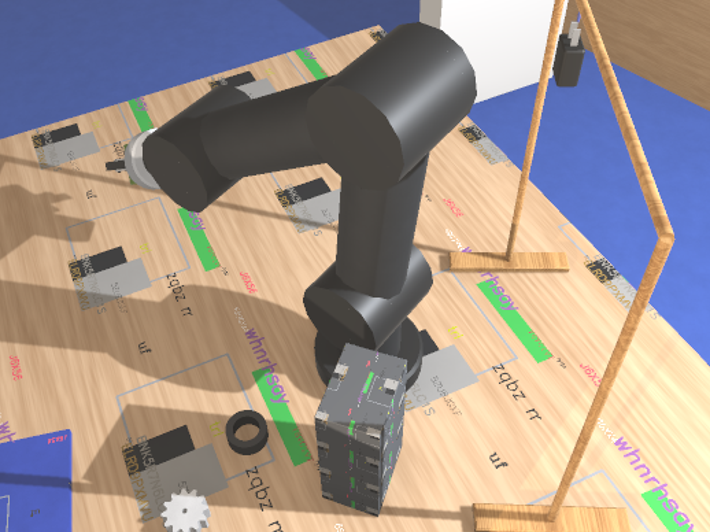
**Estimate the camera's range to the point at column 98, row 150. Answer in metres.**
1.274

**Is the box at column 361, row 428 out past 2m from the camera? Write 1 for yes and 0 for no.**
0

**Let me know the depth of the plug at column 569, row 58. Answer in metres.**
0.725

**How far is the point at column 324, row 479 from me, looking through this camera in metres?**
0.834

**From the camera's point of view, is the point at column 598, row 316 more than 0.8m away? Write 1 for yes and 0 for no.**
1

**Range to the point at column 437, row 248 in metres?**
1.116

